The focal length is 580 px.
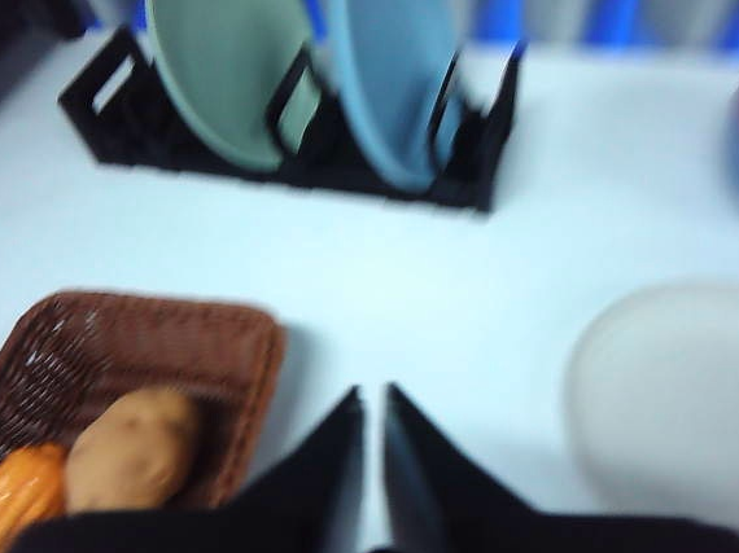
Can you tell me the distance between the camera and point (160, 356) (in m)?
0.424

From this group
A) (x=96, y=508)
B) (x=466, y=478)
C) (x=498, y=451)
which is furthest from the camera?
(x=498, y=451)

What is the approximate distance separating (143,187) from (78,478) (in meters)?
0.330

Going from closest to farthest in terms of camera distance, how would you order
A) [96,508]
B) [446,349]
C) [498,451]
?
[96,508], [498,451], [446,349]

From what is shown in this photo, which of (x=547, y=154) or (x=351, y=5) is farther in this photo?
(x=547, y=154)

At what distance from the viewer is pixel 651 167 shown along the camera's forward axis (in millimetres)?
521

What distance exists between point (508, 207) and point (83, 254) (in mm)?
385

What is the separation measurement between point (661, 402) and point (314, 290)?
26.7 cm

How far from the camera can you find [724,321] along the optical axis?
1.334ft

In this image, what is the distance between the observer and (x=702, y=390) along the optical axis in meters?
0.386

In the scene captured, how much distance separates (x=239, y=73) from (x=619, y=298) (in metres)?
0.371

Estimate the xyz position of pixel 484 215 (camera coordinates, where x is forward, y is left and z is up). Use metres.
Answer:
(0.510, -0.100, 0.053)

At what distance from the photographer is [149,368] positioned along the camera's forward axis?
43.3cm

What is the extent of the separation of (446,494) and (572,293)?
15.62 inches

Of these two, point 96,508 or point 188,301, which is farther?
point 188,301

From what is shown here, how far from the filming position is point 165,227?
54.7 centimetres

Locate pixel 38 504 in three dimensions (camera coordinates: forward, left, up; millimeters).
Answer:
(336, 190, -131)

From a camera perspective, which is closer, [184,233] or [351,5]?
[351,5]

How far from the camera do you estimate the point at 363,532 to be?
1.190 ft

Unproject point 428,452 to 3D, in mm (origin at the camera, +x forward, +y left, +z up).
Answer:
(95, -10, -29)

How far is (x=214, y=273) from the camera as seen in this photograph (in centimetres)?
50.5

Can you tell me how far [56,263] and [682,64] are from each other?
640 millimetres

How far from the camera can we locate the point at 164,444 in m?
0.338
